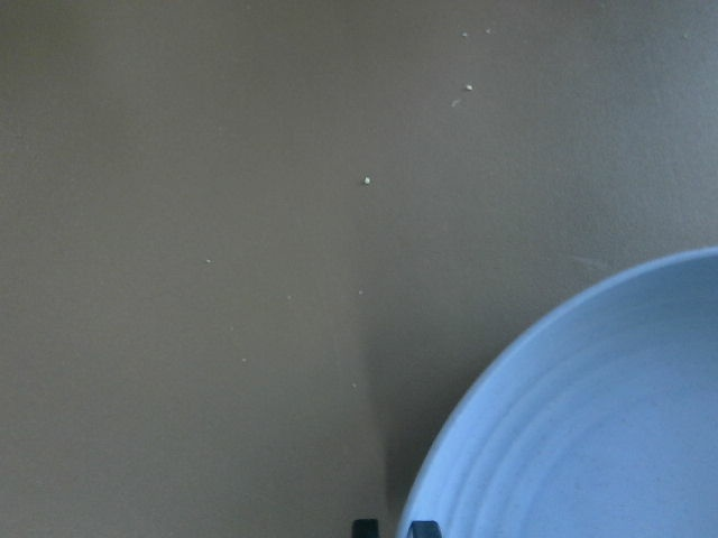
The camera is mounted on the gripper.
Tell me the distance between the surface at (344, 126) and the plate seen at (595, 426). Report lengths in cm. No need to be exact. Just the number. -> 13
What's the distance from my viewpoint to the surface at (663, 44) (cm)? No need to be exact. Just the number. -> 19
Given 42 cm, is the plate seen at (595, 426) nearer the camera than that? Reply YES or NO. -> YES
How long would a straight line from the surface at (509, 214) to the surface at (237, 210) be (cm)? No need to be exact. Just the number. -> 9
